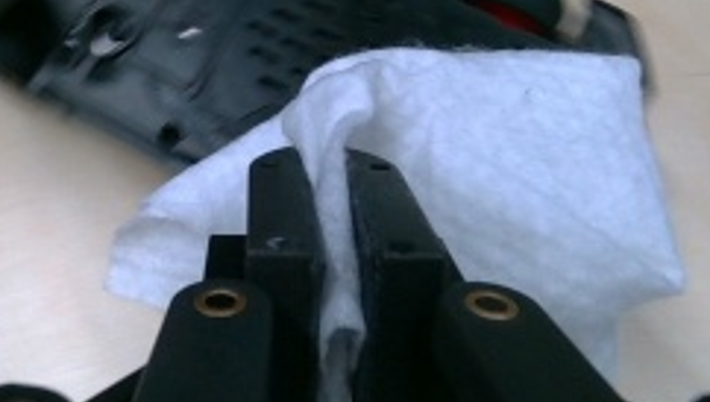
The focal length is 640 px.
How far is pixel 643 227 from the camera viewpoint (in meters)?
0.10

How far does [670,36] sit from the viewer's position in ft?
0.55

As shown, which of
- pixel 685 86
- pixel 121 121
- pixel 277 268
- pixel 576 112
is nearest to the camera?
pixel 277 268

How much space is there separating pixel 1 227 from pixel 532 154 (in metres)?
0.11

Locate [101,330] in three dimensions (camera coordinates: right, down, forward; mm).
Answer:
(-52, 27, 127)

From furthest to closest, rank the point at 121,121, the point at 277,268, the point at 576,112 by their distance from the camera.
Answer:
the point at 121,121 → the point at 576,112 → the point at 277,268

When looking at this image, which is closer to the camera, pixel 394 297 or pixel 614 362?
pixel 394 297

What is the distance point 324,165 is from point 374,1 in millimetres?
31

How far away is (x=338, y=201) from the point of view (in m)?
0.09

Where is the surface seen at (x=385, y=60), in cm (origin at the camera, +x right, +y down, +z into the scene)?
(0.4, -2.1, 9.7)

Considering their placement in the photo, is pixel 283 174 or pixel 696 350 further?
pixel 696 350

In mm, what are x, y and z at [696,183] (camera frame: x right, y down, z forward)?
(74, -4, 152)

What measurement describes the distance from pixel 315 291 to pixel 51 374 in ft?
0.26

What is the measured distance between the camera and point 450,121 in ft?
0.33

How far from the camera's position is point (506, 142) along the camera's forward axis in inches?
3.92

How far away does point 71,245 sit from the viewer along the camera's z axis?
134mm

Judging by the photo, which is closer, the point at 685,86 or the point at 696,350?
the point at 696,350

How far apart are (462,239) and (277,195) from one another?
0.104ft

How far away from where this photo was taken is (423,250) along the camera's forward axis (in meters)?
0.07

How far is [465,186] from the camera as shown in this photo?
9.9cm

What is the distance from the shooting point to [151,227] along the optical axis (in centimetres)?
9.6
